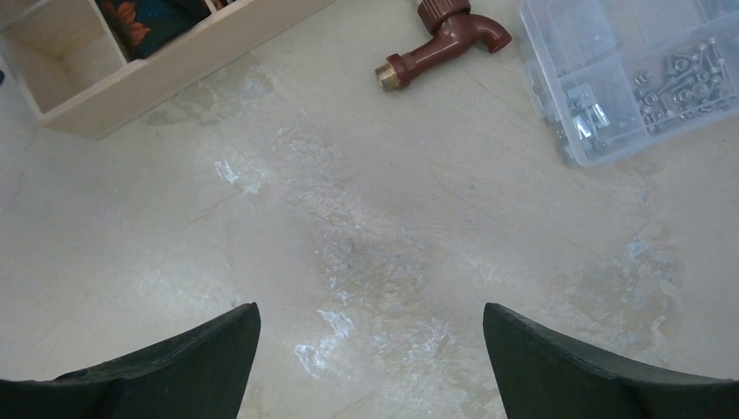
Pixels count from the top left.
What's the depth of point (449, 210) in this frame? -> 12.4 inches.
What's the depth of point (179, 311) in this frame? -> 12.9 inches.
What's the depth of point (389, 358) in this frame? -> 12.5 inches.
